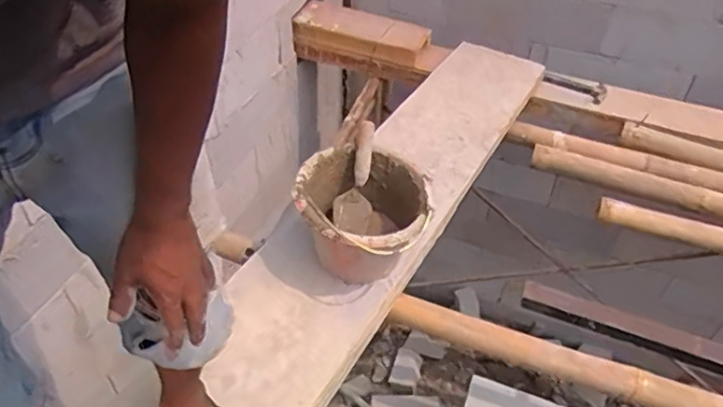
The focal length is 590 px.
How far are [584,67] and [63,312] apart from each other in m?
2.28

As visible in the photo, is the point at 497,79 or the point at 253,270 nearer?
the point at 253,270

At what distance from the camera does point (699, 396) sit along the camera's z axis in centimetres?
124.2

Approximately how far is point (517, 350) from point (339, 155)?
61.9 centimetres

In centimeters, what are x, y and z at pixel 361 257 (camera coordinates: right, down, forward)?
(-0.1, 11.2, 123.2)

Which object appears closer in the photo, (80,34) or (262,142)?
(80,34)

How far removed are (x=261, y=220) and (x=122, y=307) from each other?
1931 mm

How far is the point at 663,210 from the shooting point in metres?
1.70

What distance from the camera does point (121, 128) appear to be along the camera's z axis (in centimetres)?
56.0

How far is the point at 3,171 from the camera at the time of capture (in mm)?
529

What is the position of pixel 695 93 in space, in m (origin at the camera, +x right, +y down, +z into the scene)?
(1.426, -0.469, 2.533)

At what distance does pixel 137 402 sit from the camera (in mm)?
1798

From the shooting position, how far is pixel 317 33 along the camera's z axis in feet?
7.89

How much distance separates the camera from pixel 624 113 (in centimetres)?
212.1

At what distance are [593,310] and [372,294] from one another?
0.58 m

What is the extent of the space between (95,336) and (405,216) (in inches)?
37.11

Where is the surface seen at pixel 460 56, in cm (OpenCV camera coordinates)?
(36.1, -53.8, 217.0)

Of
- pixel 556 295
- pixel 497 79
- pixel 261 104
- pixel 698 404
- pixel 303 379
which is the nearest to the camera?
pixel 303 379

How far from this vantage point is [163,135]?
511mm

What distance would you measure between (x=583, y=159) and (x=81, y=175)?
166.8 centimetres

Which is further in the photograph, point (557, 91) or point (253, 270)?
point (557, 91)

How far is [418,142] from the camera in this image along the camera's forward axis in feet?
5.78

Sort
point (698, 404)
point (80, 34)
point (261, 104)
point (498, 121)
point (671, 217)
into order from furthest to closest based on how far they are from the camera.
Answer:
point (261, 104), point (498, 121), point (671, 217), point (698, 404), point (80, 34)
